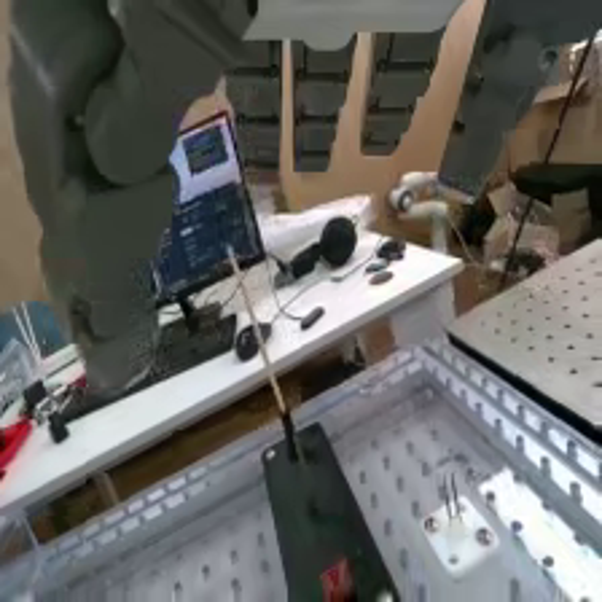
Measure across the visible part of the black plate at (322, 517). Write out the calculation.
Real size ≈ 7.3 cm
Opposite edges: (274, 528), (361, 510)
Size in pixels = √((361 − 274)² + (528 − 510)²) = 89 px
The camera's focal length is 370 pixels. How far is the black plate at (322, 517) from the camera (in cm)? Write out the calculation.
Distance from the camera = focal length × real size ÷ size in pixels = 370 × 7.3 ÷ 89 = 30.3 cm
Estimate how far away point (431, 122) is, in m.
2.79
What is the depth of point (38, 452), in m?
0.76
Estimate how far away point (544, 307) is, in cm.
44.2
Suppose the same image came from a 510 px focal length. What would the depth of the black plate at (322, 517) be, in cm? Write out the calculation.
Distance from the camera = focal length × real size ÷ size in pixels = 510 × 7.3 ÷ 89 = 41.8 cm
